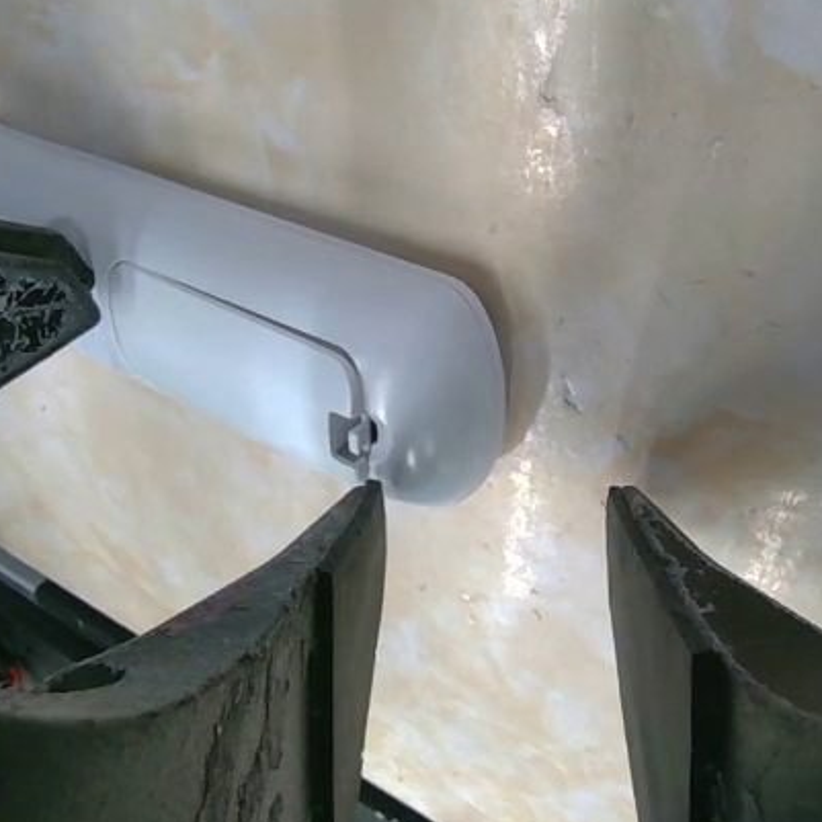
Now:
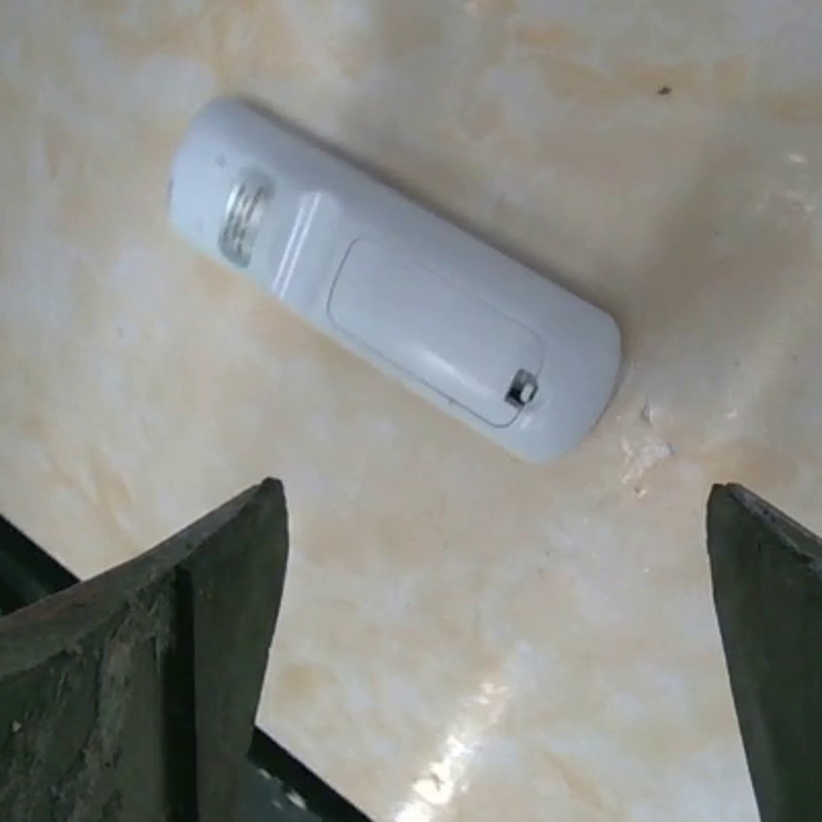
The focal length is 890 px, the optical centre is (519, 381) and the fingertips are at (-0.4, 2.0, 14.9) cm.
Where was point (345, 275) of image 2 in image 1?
[118, 313]
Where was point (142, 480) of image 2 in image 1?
[140, 549]
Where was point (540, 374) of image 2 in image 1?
[365, 404]
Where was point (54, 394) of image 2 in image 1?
[36, 476]
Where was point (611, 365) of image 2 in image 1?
[485, 348]
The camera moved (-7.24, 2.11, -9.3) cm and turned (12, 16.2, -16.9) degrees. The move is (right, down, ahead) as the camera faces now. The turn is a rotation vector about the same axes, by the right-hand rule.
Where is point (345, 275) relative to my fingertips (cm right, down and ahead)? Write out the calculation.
Match in image 1: (118, 313)
Lens distortion: small
Without the rotation = (118, 313) rotated by (-12, -16.2, 16.9) degrees = (-212, 327)
Shift in x = -212 - 345 = -557 px
Pixels from centre = -212 - 519 = -731 px
Depth = (focal length * move right - pixels from centre * move ahead) / shift = (890 * (-7.24) - (-731) * (-9.3)) / (-557) = (-6443.6 - 6798.3) / (-557) = -13241.9 / (-557) = 23.8 cm
Right of the camera = (x - centre x) * depth / focal length = (345 - 519) * 23.8 / 890 = -4.7 cm
Down from the camera = (y - centre y) * depth / focal length = (275 - 381) * 23.8 / 890 = -2.8 cm
From the fingertips = (right, down, depth) - fingertips = (-4.7, -2.8, 23.8) - (-0.4, 2.0, 14.9) = (-4.3, -4.8, 8.9) cm
Between the fingers? no
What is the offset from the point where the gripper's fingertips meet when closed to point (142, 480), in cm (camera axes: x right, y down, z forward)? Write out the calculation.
Match in image 1: (140, 549)
Lens distortion: small
Without the rotation = (140, 549) rotated by (-12, -16.2, 16.9) degrees = (-317, 611)
Shift in x = -317 - 142 = -459 px
Pixels from centre = -317 - 519 = -836 px
Depth = (focal length * move right - pixels from centre * move ahead) / shift = (890 * (-7.24) - (-836) * (-9.3)) / (-459) = (-6443.6 - 7774.8) / (-459) = -14218.4 / (-459) = 31.0 cm
Right of the camera = (x - centre x) * depth / focal length = (142 - 519) * 31.0 / 890 = -13.1 cm
Down from the camera = (y - centre y) * depth / focal length = (480 - 381) * 31.0 / 890 = 3.4 cm
From the fingertips = (right, down, depth) - fingertips = (-13.1, 3.4, 31.0) - (-0.4, 2.0, 14.9) = (-12.7, 1.4, 16.1) cm
Between the fingers? no
